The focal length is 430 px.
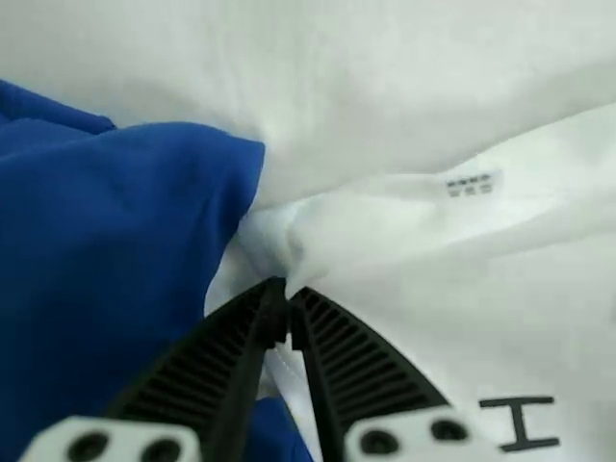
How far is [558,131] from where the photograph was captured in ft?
0.400

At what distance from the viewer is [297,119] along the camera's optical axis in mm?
123

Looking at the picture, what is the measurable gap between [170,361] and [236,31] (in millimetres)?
85

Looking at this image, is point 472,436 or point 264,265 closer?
point 472,436

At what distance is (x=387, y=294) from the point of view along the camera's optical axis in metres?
0.136

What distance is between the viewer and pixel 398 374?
9.1cm

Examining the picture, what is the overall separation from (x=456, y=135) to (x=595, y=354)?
91 millimetres

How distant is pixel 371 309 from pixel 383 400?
5.4cm

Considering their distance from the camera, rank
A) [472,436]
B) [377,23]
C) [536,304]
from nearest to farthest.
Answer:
[472,436] → [377,23] → [536,304]

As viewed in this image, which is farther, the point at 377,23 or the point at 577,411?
the point at 577,411

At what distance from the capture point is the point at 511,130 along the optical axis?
12.3 centimetres

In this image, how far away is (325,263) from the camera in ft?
0.424

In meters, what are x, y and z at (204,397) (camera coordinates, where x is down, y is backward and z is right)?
(0.032, -0.084, -0.020)

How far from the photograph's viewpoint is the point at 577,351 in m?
0.147

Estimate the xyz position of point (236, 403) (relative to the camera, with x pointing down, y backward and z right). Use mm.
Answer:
(35, -89, -14)

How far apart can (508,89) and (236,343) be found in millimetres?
99

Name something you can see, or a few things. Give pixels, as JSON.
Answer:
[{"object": "blue shirt", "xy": [107, 249]}]

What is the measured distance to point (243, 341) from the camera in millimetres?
104
